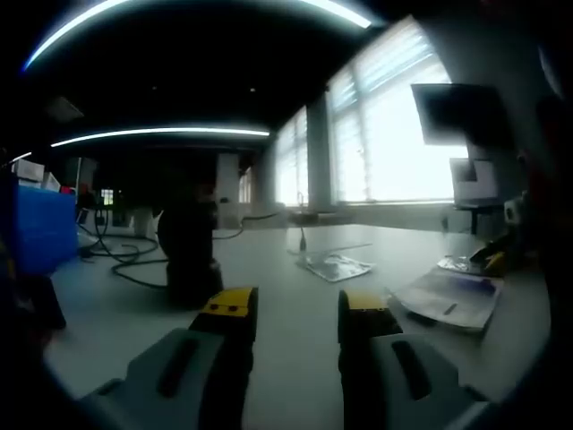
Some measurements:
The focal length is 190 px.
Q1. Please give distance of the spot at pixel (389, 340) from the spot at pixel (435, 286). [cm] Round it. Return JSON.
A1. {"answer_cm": 30}

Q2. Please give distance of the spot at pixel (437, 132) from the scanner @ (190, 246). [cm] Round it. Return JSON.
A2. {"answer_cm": 124}

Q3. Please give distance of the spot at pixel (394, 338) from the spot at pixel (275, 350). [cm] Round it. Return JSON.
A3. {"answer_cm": 15}

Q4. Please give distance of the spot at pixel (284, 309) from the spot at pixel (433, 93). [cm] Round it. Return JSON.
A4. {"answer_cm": 133}

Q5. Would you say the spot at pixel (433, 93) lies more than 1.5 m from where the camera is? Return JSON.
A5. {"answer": false}

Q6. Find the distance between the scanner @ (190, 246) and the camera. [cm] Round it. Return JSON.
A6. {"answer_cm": 23}

